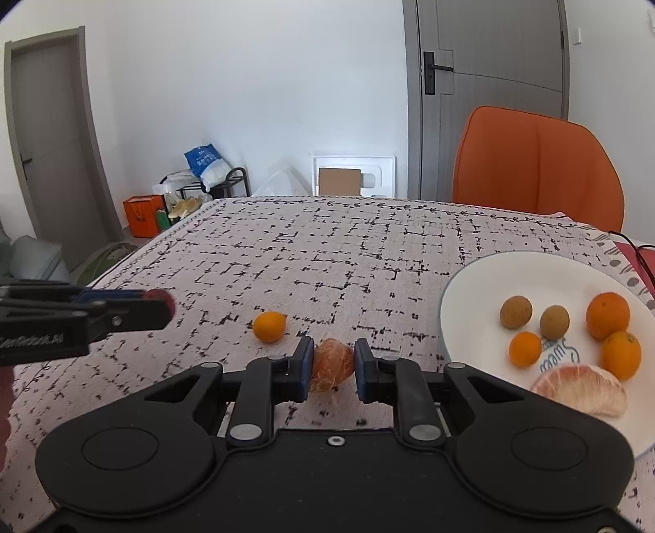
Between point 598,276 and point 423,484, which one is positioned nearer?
point 423,484

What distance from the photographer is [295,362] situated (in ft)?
0.33

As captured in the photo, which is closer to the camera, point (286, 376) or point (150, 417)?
point (150, 417)

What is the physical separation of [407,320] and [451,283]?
0.153ft

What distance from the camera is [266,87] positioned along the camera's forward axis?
150.6 centimetres

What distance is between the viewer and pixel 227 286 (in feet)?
0.93

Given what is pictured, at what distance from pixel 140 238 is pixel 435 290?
265.6cm

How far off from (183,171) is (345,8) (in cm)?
142.3

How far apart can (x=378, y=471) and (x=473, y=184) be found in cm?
62.4

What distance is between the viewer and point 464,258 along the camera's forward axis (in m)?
0.30

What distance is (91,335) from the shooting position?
0.324 feet

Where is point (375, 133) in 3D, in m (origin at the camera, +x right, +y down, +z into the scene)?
(0.206, -0.731, 1.507)

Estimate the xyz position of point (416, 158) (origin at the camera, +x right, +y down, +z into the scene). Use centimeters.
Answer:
(42.3, -59.3, 150.3)

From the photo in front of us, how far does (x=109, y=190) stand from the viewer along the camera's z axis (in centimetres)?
204.9

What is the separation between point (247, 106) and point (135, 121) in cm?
106.4

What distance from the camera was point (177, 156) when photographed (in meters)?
1.88

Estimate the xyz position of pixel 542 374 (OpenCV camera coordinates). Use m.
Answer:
(0.128, 0.065, 0.151)

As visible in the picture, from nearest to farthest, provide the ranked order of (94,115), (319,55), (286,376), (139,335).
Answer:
1. (286,376)
2. (139,335)
3. (319,55)
4. (94,115)

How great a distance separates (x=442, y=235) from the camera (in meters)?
0.34

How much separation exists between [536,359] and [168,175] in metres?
2.22

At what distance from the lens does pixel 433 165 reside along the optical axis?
1.49 m

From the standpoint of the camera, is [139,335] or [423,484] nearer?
[423,484]

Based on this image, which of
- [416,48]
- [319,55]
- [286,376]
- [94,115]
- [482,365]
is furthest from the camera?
[94,115]
